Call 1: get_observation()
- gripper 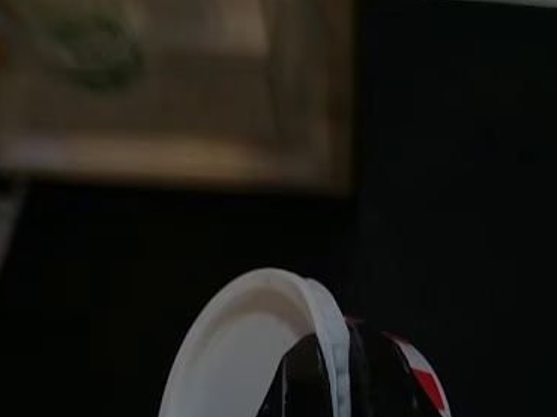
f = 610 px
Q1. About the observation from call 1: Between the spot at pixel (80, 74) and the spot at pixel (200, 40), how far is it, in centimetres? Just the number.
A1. 9.1

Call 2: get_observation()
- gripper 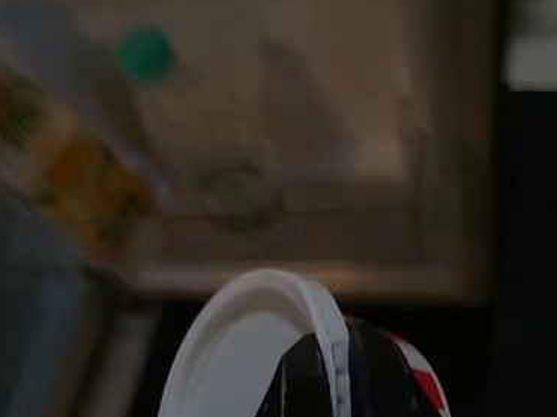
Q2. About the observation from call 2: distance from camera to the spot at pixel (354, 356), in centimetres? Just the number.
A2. 9.0

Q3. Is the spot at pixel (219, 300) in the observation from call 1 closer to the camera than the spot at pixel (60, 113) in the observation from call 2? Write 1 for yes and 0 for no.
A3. 1

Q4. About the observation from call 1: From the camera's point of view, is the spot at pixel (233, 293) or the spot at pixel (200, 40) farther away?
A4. spot at pixel (200, 40)

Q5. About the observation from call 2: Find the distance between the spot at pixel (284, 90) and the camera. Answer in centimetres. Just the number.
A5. 37.3

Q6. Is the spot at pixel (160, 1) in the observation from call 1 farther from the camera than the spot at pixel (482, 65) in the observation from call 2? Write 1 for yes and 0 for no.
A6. 1

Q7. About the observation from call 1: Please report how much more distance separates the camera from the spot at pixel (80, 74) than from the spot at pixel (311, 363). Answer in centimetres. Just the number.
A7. 34.6

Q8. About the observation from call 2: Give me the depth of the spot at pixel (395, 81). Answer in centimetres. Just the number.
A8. 35.7

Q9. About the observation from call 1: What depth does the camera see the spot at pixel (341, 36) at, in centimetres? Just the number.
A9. 40.3

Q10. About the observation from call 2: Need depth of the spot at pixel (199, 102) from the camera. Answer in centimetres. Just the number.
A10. 36.0

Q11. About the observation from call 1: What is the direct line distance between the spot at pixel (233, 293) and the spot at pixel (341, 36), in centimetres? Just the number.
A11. 29.6

